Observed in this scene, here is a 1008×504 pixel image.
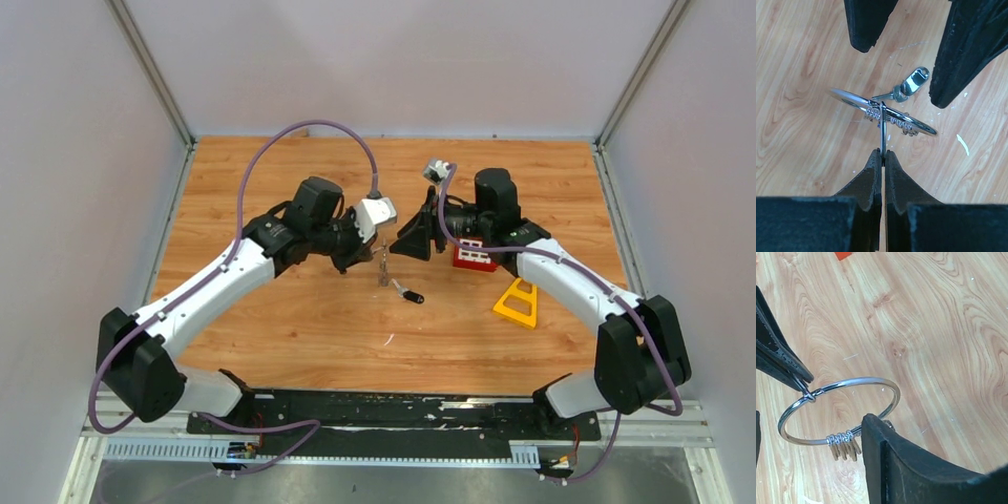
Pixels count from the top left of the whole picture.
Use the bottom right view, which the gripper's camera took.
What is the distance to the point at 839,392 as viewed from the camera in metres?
0.396

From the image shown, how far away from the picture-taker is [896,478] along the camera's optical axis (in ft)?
0.268

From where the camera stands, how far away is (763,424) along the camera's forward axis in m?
0.409

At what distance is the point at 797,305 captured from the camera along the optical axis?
19.24 inches

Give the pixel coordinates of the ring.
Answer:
(839, 411)

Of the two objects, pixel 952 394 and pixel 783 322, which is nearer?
pixel 952 394

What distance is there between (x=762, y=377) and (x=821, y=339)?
112 mm

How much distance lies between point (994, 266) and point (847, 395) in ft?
0.810

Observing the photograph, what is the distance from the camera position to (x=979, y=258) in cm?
42.1

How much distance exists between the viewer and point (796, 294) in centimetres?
50.0

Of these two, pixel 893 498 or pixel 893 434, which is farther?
pixel 893 434

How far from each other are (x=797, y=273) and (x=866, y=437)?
1.546ft

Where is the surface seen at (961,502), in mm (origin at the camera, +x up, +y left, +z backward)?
(-20, -12, -50)

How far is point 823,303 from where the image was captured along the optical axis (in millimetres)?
472

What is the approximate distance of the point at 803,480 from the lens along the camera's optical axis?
358 millimetres

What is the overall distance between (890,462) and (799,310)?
0.438 meters

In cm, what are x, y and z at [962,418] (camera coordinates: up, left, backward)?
(-4.4, -8.4, -34.2)

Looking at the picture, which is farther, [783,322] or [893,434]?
[783,322]
